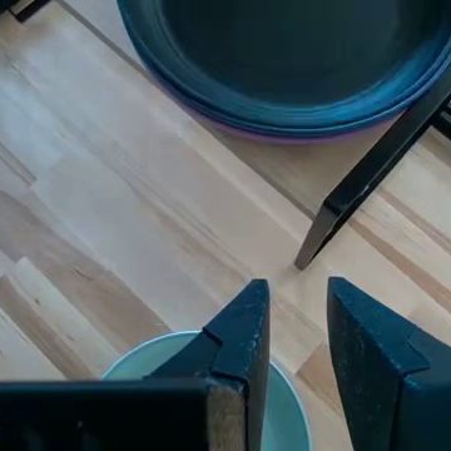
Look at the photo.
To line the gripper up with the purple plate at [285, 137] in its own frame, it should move 0.2 cm right and 2.5 cm up.
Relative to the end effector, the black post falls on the right.
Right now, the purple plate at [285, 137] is 12.0 cm from the gripper tips.
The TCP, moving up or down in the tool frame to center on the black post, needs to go 2.5 cm up.
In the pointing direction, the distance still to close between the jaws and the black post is 11.7 cm.
